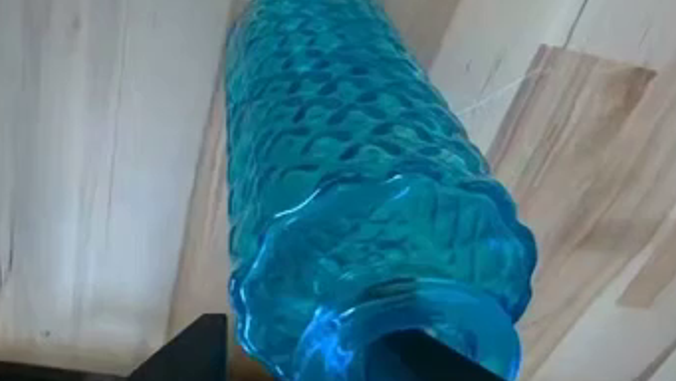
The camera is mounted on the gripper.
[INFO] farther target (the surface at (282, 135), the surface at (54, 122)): surface at (54, 122)
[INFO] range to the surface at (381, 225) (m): 0.099
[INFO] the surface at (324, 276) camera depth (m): 0.098
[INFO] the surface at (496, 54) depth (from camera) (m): 0.221
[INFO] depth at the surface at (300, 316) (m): 0.101
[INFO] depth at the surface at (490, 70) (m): 0.223
